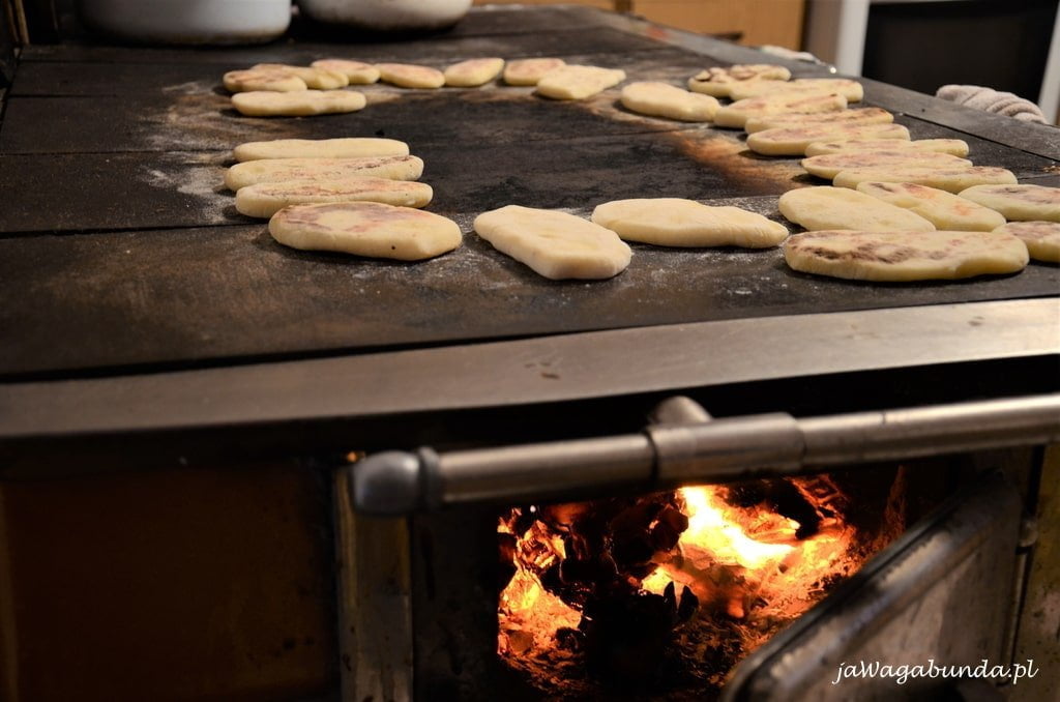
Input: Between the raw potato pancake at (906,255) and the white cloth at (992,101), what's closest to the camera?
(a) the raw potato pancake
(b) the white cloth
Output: a
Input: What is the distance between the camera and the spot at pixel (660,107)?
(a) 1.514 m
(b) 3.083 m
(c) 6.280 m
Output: a
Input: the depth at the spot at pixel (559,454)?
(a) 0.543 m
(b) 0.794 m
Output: b
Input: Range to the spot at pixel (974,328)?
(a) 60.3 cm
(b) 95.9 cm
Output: b
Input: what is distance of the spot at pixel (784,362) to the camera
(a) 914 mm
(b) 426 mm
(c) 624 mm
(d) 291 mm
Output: a
